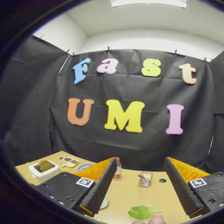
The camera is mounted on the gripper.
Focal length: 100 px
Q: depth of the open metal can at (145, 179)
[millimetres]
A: Looks like 464 millimetres.
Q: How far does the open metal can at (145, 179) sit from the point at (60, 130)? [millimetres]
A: It's about 1008 millimetres.
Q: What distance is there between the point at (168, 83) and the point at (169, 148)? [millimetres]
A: 704 millimetres or so.
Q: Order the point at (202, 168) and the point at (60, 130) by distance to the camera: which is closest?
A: The nearer one is the point at (202, 168).
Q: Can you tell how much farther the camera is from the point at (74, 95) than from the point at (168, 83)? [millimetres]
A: Around 280 millimetres deeper.
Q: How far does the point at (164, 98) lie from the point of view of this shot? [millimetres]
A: 787 millimetres or so.
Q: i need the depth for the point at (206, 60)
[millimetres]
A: 603 millimetres from the camera.
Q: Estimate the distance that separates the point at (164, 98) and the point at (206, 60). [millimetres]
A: 816 millimetres or so.
